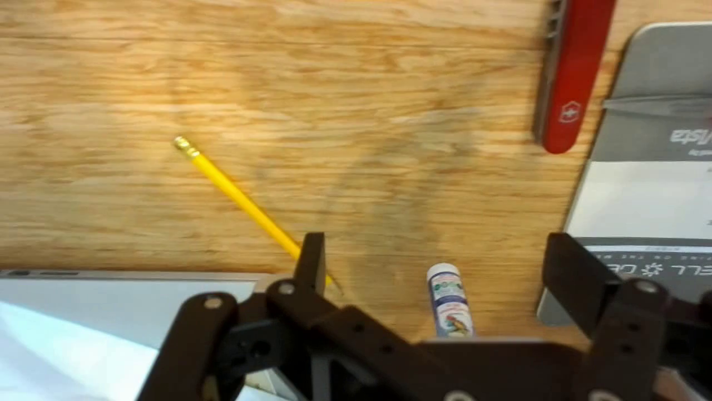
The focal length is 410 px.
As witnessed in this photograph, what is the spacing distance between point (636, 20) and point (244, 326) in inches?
8.37

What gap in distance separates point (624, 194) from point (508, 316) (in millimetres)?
127

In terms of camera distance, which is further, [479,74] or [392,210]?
[392,210]

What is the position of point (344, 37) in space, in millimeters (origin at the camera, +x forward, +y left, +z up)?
(194, 7, 79)

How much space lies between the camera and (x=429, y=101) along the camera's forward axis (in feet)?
0.70

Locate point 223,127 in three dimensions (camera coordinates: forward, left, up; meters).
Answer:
(0.224, 0.074, 0.041)

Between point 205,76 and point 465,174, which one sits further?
point 465,174

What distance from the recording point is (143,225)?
267mm

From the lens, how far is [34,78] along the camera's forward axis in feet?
0.68

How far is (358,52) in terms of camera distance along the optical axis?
0.652ft

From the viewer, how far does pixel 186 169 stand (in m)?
0.24

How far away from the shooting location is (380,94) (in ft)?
0.69

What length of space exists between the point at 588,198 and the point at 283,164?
184 mm

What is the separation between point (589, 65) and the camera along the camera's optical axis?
190 mm

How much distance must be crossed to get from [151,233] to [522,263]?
0.25m

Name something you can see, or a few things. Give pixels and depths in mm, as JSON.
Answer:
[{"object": "yellow pencil", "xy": [236, 195], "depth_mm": 245}, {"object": "red pocket knife", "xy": [579, 77], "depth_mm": 193}, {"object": "book", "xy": [650, 195], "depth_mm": 244}, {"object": "glue stick", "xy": [451, 303], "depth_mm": 256}]

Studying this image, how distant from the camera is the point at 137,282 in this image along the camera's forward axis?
0.28m

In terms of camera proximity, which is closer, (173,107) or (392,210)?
(173,107)
